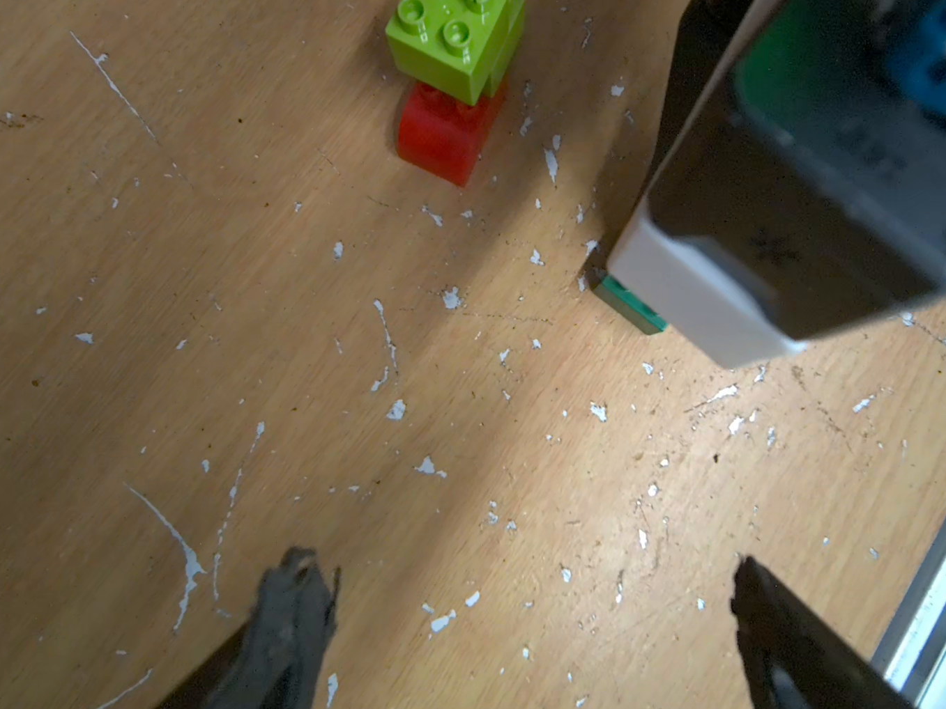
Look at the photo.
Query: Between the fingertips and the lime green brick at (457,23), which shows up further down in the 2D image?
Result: In the 2D image, the fingertips appear further down.
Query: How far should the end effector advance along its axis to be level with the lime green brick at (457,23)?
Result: The fingertips would draw level with the lime green brick at (457,23) after a forward move of 4.5 inches.
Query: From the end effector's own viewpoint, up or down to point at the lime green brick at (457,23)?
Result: In the wrist camera image, pointing straight at the lime green brick at (457,23) requires the gripper to move up.
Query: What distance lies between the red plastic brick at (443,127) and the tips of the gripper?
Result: The red plastic brick at (443,127) sits 6.3 inches from the gripper's fingertips.
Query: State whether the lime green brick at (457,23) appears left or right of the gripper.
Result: The lateral correction needed for the lime green brick at (457,23) is to the left.
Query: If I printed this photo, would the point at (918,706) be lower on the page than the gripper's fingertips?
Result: Yes.
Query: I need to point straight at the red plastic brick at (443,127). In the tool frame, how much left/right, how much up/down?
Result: To center the red plastic brick at (443,127) on the tool axis, the gripper moves 1.3 inches left and 2.7 inches up.
